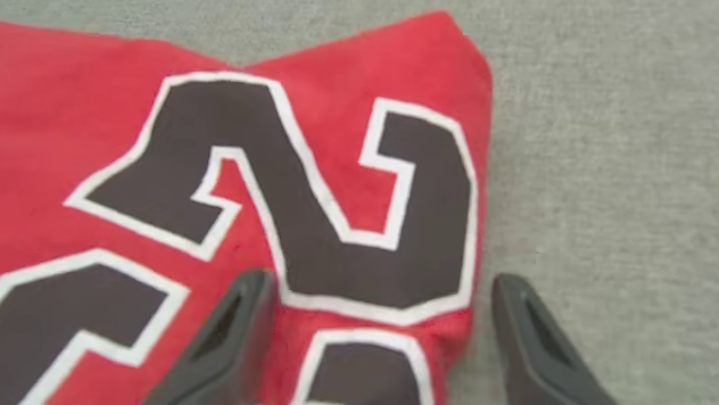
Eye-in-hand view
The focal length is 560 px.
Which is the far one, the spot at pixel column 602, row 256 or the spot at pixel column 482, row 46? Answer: The spot at pixel column 482, row 46
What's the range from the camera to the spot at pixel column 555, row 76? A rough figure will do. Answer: About 151 mm
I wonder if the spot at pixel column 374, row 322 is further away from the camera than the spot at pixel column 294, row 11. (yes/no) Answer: No
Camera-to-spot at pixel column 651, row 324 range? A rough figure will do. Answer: About 100 mm
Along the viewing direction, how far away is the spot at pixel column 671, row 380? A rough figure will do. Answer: About 93 mm
